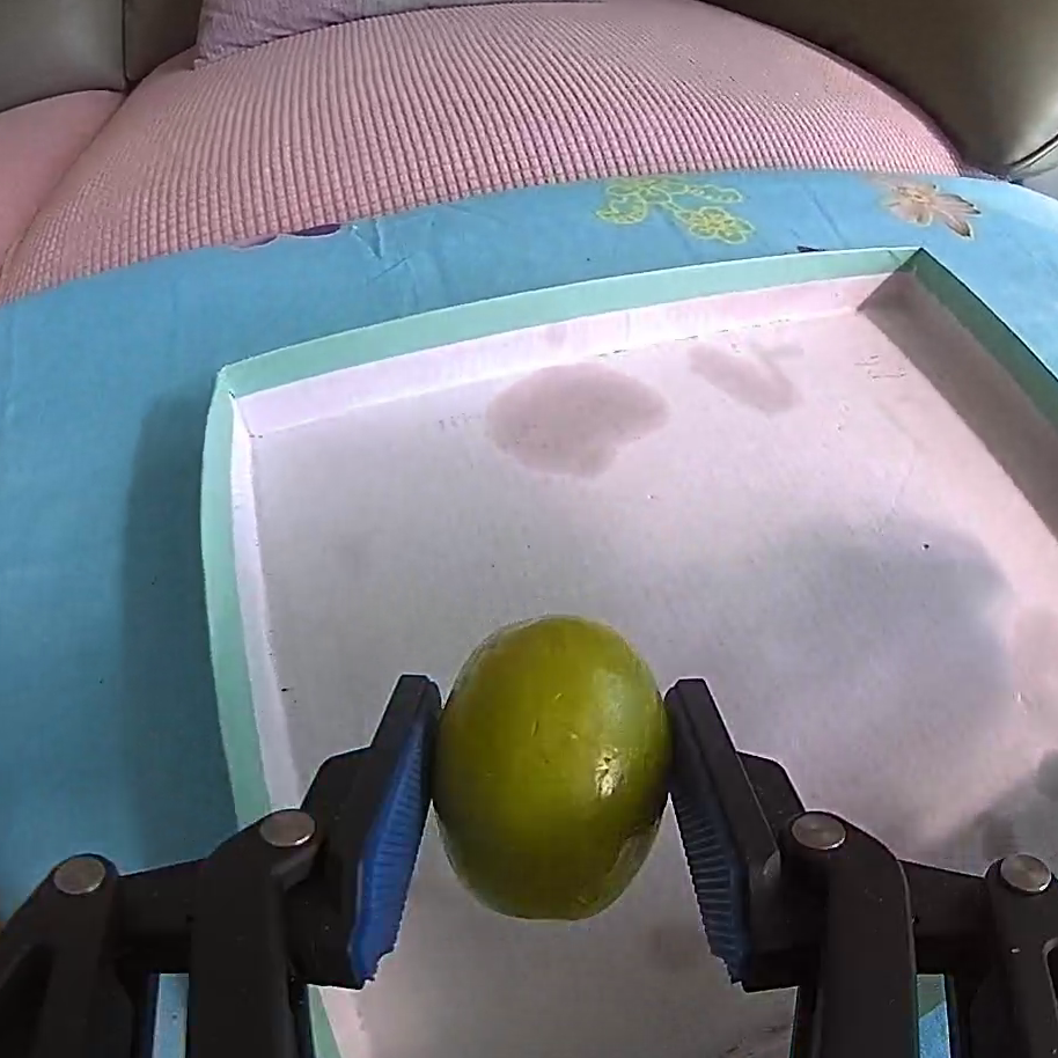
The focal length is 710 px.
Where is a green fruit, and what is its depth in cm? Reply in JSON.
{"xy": [553, 750], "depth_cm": 9.6}
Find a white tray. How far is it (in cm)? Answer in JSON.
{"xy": [798, 489], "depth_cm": 21.4}
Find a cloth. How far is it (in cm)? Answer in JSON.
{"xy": [71, 395], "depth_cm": 23.6}
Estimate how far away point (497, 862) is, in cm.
9.4
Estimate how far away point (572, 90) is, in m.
0.404
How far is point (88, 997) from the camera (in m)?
0.046
